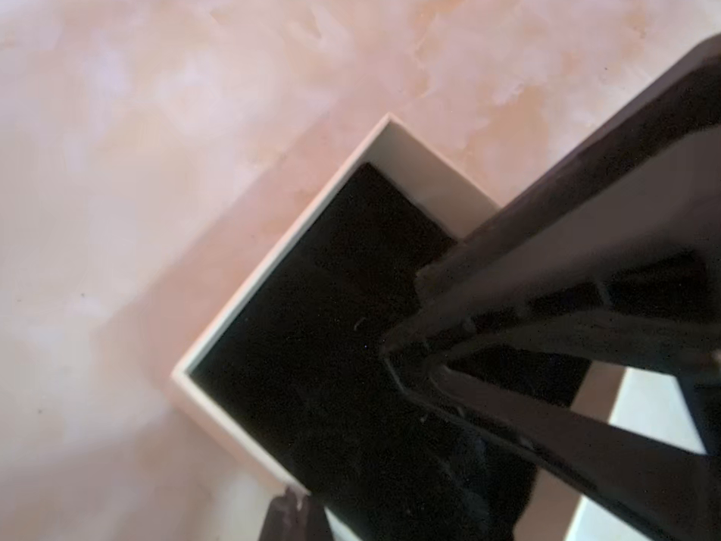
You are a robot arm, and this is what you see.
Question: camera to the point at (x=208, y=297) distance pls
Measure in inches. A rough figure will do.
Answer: It's about 5 in away.

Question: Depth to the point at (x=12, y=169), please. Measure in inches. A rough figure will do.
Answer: About 5 in.

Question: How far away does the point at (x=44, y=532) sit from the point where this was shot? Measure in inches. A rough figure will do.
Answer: 4 in, roughly.

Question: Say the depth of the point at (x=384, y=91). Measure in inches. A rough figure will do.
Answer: That's 7 in.

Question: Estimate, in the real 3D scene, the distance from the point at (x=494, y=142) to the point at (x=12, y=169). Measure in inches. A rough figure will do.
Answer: About 6 in apart.

